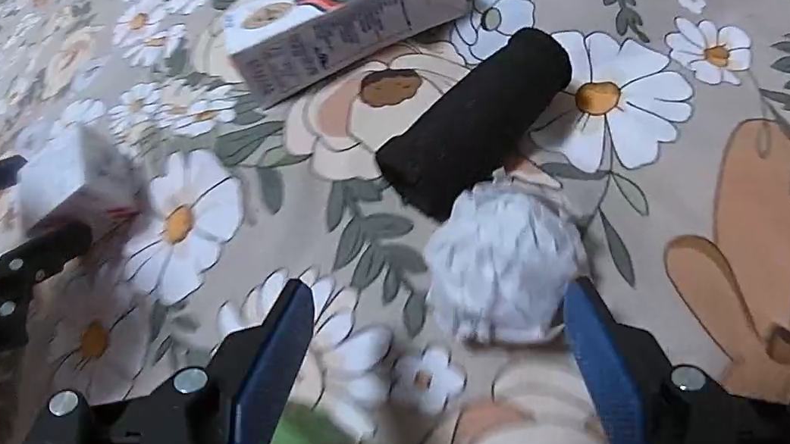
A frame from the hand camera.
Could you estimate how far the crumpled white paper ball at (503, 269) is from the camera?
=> 11.8 centimeters
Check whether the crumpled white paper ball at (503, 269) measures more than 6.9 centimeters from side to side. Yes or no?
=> no
